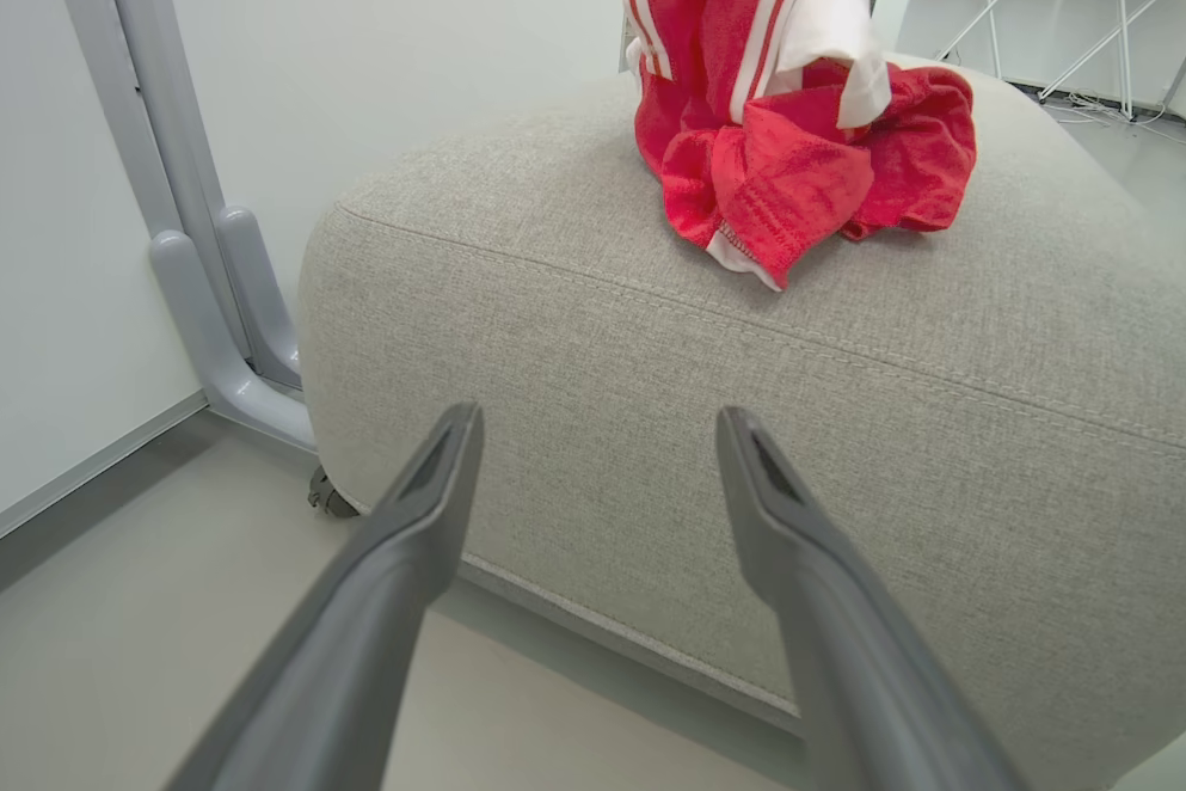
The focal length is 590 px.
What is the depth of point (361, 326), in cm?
33.6
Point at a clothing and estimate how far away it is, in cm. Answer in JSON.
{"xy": [806, 143], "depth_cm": 23.5}
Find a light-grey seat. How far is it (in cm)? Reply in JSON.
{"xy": [1030, 418], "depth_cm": 22.8}
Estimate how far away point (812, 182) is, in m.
0.237
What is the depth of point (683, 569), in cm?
30.2
